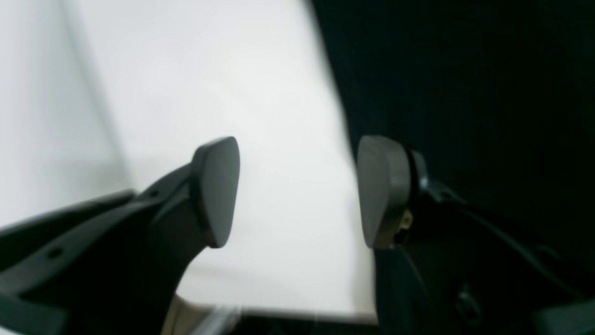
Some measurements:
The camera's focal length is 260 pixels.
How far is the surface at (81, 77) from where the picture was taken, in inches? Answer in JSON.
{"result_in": 14.9}

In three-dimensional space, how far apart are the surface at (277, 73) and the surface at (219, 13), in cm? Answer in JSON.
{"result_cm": 8.7}

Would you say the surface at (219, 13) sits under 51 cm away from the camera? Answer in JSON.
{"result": true}

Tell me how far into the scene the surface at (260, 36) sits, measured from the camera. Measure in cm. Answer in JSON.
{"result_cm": 24.7}

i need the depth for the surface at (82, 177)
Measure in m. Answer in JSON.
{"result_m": 0.391}

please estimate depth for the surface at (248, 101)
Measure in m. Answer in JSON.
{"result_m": 0.266}

